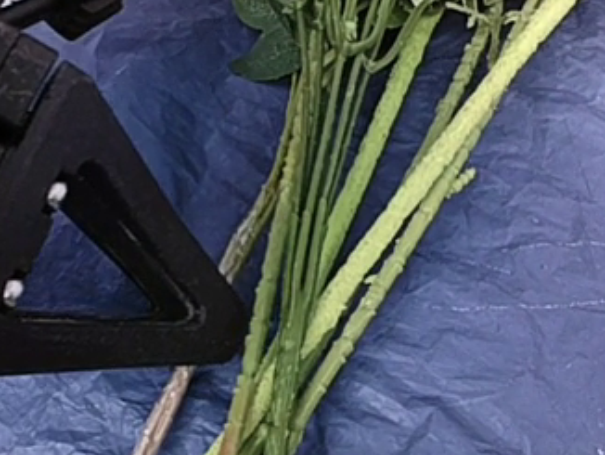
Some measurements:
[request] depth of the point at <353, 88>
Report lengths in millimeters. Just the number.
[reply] 179
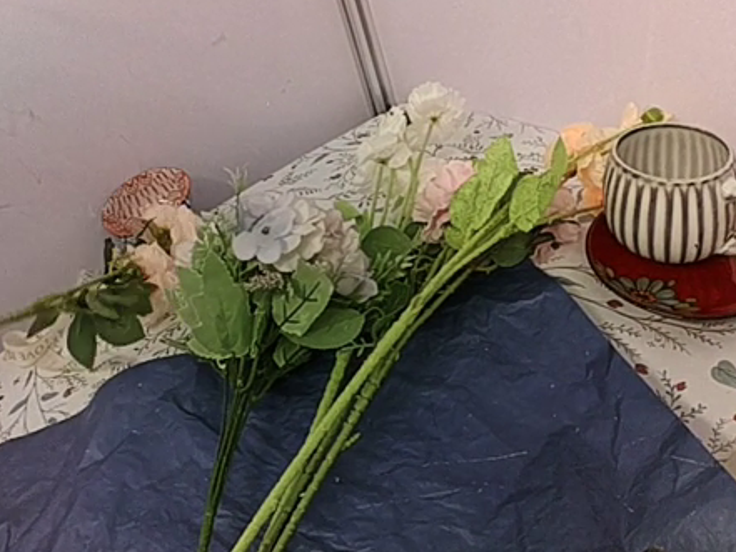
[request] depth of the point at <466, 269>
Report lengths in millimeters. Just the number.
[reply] 373
